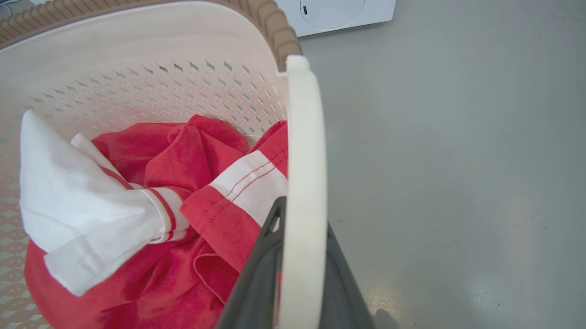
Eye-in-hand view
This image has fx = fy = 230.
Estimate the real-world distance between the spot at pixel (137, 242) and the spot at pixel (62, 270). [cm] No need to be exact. 3
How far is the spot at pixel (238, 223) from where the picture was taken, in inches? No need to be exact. 5
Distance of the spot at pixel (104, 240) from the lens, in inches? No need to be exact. 4
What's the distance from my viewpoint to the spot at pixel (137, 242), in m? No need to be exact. 0.12
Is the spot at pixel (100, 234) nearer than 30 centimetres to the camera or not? Yes.
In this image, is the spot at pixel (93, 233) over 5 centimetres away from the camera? Yes.
